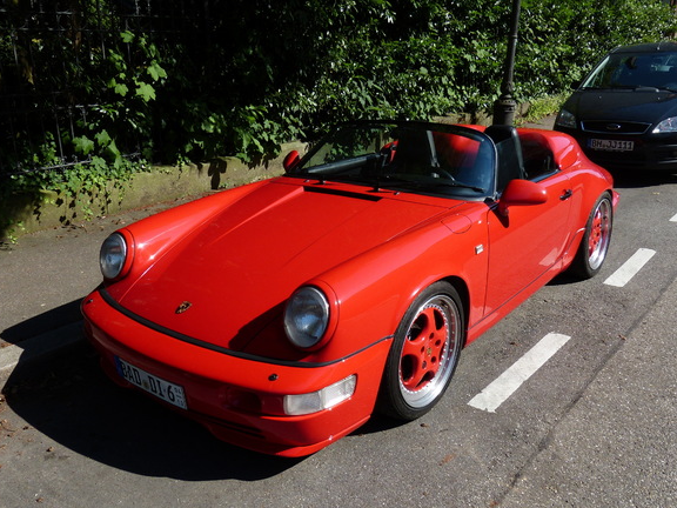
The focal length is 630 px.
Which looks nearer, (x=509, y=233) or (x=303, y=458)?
(x=303, y=458)

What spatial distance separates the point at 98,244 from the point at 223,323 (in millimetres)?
3040

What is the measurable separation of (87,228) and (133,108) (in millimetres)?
1349

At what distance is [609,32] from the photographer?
1577 centimetres

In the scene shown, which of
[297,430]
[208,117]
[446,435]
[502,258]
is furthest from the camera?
[208,117]

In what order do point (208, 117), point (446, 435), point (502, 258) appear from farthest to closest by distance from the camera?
point (208, 117), point (502, 258), point (446, 435)

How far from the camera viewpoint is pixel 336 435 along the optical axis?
8.67 feet

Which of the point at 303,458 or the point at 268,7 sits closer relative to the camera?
the point at 303,458

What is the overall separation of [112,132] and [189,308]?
12.9 ft

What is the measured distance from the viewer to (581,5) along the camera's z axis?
14.3m

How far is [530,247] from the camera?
3854 mm

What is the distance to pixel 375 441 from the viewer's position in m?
2.95

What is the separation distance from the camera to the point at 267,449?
8.55ft

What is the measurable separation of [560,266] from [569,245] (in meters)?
0.17

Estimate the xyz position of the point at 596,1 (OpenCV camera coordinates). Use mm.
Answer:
(6284, -6141, 15395)

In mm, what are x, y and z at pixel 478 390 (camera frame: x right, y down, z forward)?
(754, 735, 3390)

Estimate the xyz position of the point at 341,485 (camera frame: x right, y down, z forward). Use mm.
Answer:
(12, 978, 2674)

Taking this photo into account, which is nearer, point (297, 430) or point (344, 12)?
point (297, 430)

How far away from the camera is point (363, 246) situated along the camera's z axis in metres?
3.09

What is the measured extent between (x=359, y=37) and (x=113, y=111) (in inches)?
148

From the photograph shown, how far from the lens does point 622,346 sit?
387 cm

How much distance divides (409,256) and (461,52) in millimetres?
8729

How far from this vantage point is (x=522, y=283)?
3.88 m
